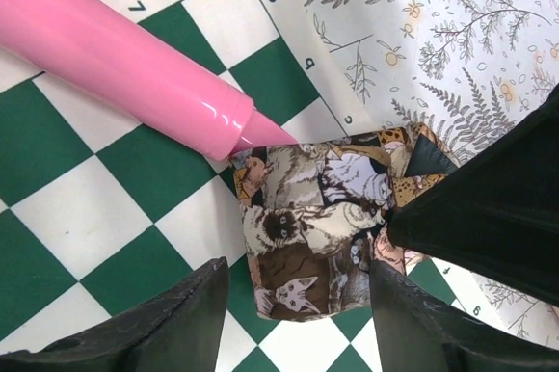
Prompt: Which way to the pink pen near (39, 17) from the tool tip, left or right?
Response: left

Prompt: Which way should I jog the tool to line it up with the green-and-white chessboard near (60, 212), left or right?
Response: left

Prompt: At what distance from the camera does the green-and-white chessboard appear?
Response: 163 millimetres

